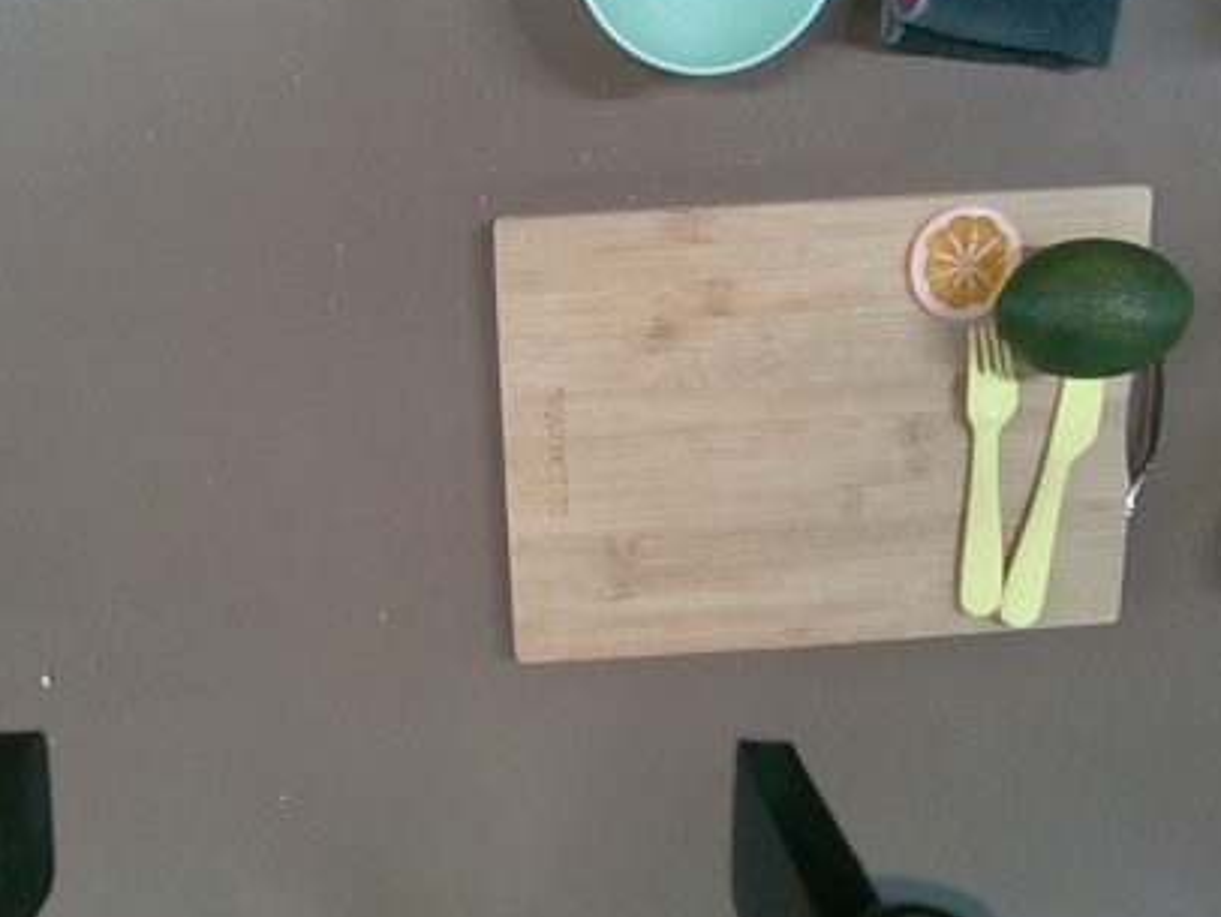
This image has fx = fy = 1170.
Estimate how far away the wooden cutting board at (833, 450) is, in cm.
63.3
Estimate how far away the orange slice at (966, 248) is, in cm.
57.0
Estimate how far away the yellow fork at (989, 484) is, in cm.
63.4
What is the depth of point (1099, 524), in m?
0.61
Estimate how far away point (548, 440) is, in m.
0.60
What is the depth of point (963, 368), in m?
0.59
